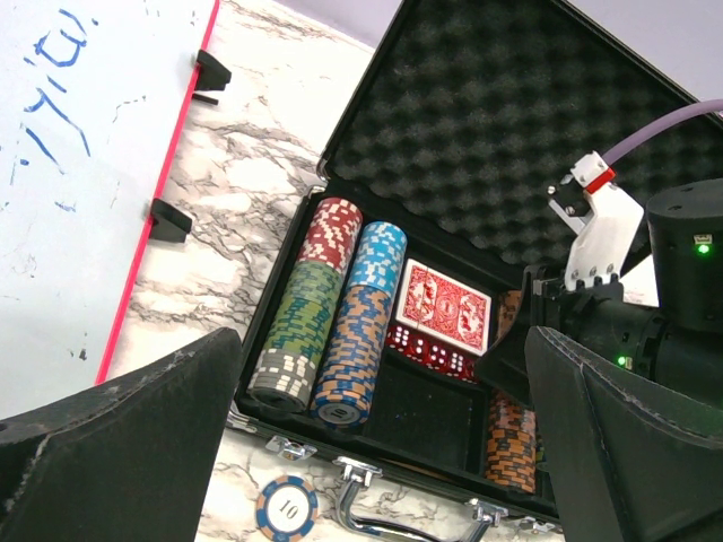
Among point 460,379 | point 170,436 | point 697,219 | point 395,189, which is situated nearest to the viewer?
point 170,436

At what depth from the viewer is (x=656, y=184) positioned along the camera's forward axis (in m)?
0.386

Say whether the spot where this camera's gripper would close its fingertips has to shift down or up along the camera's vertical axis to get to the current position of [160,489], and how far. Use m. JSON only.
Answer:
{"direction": "down", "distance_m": 0.024}

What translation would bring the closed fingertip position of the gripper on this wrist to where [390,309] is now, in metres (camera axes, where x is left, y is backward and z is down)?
(-0.016, -0.232, 0.010)

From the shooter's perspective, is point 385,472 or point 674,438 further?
point 385,472

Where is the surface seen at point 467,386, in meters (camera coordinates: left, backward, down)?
(-0.088, -0.399, 0.096)

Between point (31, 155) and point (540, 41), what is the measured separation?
0.316 meters

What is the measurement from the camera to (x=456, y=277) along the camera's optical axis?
1.466 feet

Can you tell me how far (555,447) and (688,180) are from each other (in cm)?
36.2

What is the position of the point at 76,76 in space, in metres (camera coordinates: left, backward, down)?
(0.165, -0.301, -0.113)

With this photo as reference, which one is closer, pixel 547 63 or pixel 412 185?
pixel 547 63

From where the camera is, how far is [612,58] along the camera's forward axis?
1.069 ft

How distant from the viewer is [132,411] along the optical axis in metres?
0.092

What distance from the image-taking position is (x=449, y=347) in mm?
406

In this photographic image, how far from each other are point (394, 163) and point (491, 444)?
24.0 centimetres

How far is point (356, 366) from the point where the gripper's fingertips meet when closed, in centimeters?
19.2

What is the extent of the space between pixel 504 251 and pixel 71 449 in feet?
1.384

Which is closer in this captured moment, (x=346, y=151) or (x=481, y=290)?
(x=346, y=151)

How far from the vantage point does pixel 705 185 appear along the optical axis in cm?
22.7

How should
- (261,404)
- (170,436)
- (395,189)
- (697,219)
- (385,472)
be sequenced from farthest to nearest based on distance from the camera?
(395,189) → (385,472) → (261,404) → (697,219) → (170,436)

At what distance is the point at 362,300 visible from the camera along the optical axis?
36.7 centimetres

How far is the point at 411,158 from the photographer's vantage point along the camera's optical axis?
1.331 ft

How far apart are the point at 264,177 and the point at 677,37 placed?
0.519m

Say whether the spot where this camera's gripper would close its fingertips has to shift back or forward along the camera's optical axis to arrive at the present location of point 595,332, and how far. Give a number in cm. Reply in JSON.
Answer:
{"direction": "forward", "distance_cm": 12.7}

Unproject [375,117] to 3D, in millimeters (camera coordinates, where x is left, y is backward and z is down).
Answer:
(-12, -387, -120)

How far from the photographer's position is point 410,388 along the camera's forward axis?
1.282ft

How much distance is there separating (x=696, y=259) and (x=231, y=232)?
32.3 centimetres
